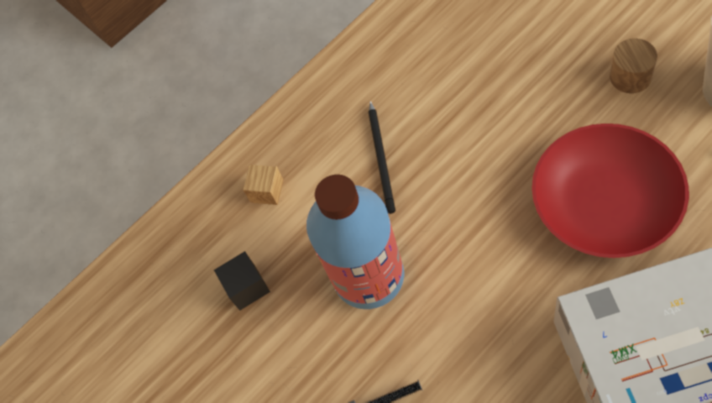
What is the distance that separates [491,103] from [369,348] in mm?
260

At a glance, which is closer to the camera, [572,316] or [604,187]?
[572,316]

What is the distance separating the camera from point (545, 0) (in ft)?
2.756

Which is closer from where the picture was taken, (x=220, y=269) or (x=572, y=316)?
(x=572, y=316)

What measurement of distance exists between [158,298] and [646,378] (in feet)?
1.369

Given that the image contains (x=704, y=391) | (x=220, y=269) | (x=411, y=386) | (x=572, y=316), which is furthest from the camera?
(x=220, y=269)

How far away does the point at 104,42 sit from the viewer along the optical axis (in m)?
1.737

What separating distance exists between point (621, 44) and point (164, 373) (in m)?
0.498

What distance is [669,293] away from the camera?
0.628 m

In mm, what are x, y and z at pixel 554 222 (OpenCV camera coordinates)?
(168, 18, 716)

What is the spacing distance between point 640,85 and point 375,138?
0.244 m

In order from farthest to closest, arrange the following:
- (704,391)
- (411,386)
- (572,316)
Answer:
1. (411,386)
2. (572,316)
3. (704,391)

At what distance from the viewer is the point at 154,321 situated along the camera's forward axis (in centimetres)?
75.2

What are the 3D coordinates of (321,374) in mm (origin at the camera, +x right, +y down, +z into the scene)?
(-29, 144, 706)

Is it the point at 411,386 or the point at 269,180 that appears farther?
the point at 269,180

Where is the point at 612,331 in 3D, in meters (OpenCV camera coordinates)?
(0.188, 0.095, 0.623)

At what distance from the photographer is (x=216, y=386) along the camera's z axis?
28.19 inches

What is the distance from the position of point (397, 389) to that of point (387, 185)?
7.37 inches

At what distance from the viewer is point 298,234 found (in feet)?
2.519

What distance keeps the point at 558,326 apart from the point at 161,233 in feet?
1.209

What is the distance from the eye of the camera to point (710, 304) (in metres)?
0.620

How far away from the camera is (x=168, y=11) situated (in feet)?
5.730

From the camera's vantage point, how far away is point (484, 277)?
2.365 feet
